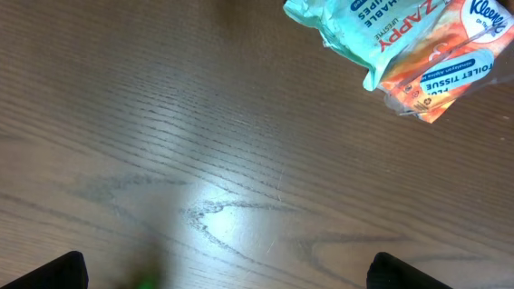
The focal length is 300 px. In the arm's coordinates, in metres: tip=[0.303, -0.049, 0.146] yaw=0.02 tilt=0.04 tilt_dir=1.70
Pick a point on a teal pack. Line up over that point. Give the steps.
Teal pack: pixel (367, 27)
Where the gripper would land: (227, 126)
Gap right in the image ≈ 0.082 m
Gap up in the image ≈ 0.073 m
Image right, in the arm's axes = (cos(yaw), sin(yaw)) = (cos(0.02), sin(0.02)) = (1.000, 0.020)
Image up, in the arm's axes = (-sin(yaw), cos(yaw)) = (-0.020, 1.000)
Move = gap right * image right + gap up * image up = 0.082 * (1.000, 0.020) + 0.073 * (-0.020, 1.000) = (0.081, 0.075) m
New position = tip + move = (0.303, -0.049) + (0.081, 0.075) = (0.384, 0.026) m
Distance to move = sqrt(0.081^2 + 0.075^2) = 0.110 m
Already lined up (within 0.02 m)? 0.110 >= 0.02, so no
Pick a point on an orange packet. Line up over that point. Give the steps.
Orange packet: pixel (448, 62)
Where the gripper would land: (227, 126)
Gap right in the image ≈ 0.139 m
Gap up in the image ≈ 0.054 m
Image right, in the arm's axes = (cos(yaw), sin(yaw)) = (cos(0.02), sin(0.02)) = (1.000, 0.020)
Image up, in the arm's axes = (-sin(yaw), cos(yaw)) = (-0.020, 1.000)
Move = gap right * image right + gap up * image up = 0.139 * (1.000, 0.020) + 0.054 * (-0.020, 1.000) = (0.138, 0.057) m
New position = tip + move = (0.303, -0.049) + (0.138, 0.057) = (0.441, 0.008) m
Distance to move = sqrt(0.138^2 + 0.057^2) = 0.149 m
Already lined up (within 0.02 m)? 0.149 >= 0.02, so no
